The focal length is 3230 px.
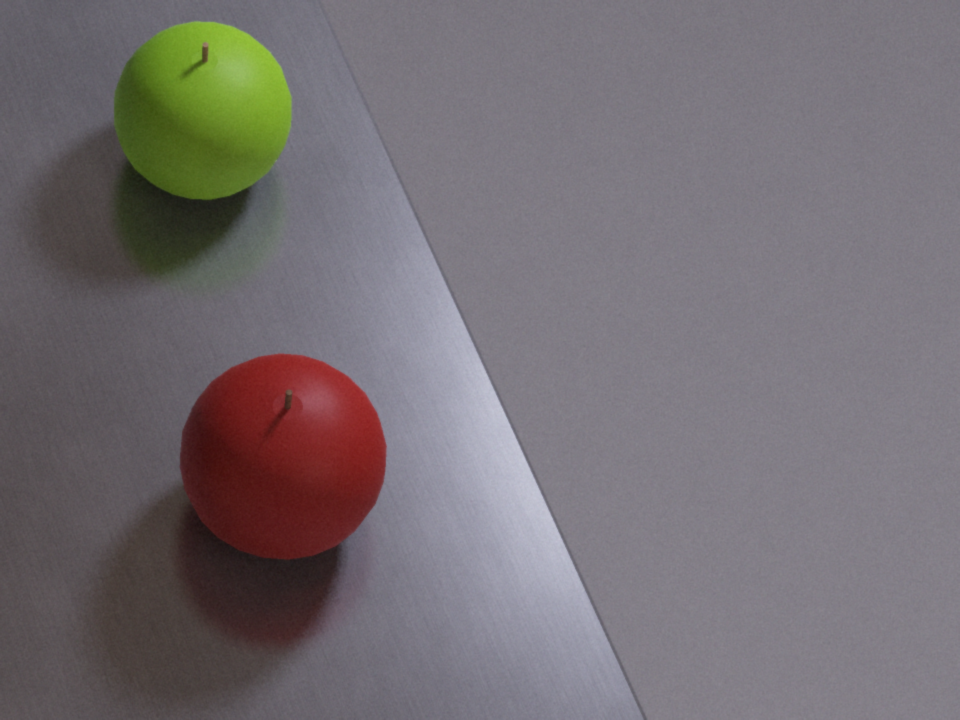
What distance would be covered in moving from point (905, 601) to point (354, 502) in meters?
1.046

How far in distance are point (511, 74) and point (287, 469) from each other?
4.072 ft

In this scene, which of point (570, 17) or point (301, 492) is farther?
point (570, 17)

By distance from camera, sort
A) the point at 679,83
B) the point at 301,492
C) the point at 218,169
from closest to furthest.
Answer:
the point at 301,492 < the point at 218,169 < the point at 679,83

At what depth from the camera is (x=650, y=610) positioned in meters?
2.174

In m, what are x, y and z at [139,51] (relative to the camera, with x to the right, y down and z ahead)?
(-0.138, -0.125, 1.309)

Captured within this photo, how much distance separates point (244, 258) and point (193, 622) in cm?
17.0

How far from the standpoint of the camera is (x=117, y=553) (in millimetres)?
1247

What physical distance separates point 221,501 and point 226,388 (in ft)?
0.141

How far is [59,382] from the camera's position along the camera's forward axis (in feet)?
4.218

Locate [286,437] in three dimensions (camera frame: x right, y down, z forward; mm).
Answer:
(-72, 29, 1199)

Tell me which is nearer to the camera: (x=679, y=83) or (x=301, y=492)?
(x=301, y=492)

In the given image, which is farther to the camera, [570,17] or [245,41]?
[570,17]

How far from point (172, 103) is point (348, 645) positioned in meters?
0.230

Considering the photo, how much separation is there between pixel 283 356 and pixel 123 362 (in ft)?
0.310

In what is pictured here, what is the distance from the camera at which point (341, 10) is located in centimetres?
242.5

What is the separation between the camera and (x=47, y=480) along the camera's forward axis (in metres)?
1.261

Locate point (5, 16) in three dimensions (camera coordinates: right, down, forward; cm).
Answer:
(-20.3, -14.7, 138.2)

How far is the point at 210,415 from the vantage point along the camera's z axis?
1.211m

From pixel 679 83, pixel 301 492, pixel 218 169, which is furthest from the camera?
pixel 679 83

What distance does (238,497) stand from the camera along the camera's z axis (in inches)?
47.30

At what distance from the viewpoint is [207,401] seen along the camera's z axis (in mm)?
1217

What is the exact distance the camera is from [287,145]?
135.9cm
